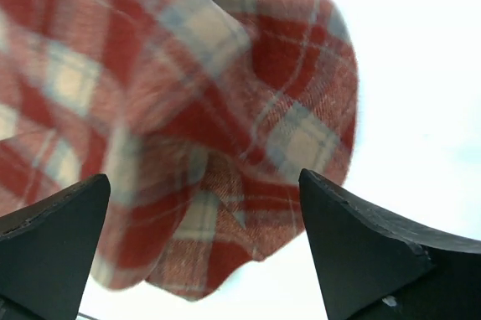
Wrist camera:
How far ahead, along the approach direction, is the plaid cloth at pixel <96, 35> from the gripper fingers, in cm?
10.3
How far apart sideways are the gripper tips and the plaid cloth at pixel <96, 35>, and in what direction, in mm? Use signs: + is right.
-69
